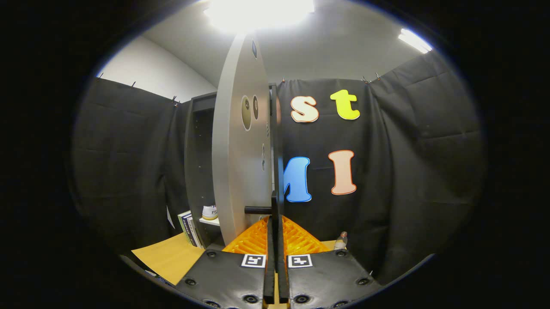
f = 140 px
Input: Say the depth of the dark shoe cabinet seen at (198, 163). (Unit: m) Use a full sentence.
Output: The dark shoe cabinet seen at (198, 163) appears at a camera distance of 0.512 m.
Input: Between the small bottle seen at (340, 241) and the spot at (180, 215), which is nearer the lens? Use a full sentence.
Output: Between the spot at (180, 215) and the small bottle seen at (340, 241), the one more in the foreground is the small bottle seen at (340, 241).
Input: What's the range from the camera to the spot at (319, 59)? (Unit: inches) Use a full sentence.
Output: The distance from the camera to the spot at (319, 59) is 48.5 in.
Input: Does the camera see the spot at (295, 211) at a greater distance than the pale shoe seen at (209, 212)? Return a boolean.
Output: True
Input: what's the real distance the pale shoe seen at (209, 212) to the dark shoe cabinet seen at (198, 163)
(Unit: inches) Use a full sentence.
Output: The vector from the pale shoe seen at (209, 212) to the dark shoe cabinet seen at (198, 163) has a length of 9.2 in.
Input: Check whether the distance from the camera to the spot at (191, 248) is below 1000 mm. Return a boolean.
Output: True
